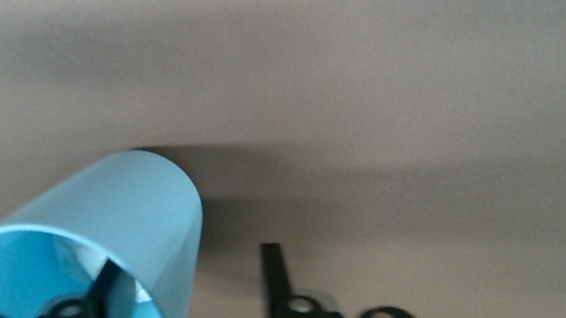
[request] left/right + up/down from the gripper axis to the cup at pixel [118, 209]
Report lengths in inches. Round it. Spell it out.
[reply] One inch to the left, then one inch up.
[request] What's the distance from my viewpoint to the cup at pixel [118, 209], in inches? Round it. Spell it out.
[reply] Six inches.
